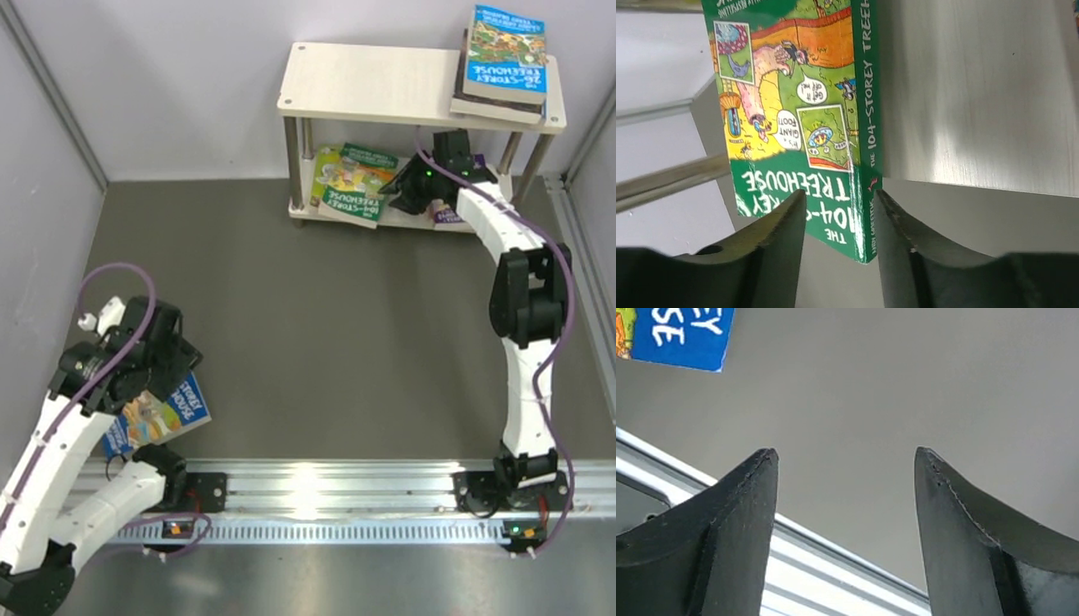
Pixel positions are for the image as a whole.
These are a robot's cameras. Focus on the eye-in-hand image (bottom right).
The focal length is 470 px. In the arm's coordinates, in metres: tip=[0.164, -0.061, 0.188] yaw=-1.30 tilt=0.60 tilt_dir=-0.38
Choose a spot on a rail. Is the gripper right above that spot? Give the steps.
Rail: pixel (812, 578)
Going straight down, the gripper lands at: (741, 329)
Error right in the picture ≈ 0.039 m
Error up in the picture ≈ -0.228 m
Picture right, in the arm's axes = (cos(yaw), sin(yaw)) = (cos(-1.30), sin(-1.30)) = (0.267, -0.964)
Picture up, in the arm's axes = (-sin(yaw), cos(yaw)) = (0.964, 0.267)
Move = error right × picture right + error up × picture up = 0.039 × (0.267, -0.964) + (-0.228) × (0.964, 0.267) = (-0.209, -0.098) m
Goal = tip + move = (0.164, -0.061) + (-0.209, -0.098) = (-0.045, -0.159) m
Distance to move = √((-0.209)² + (-0.098)²) = 0.231 m
Lined up (within 0.02 m)? 0.231 ≥ 0.02, so no
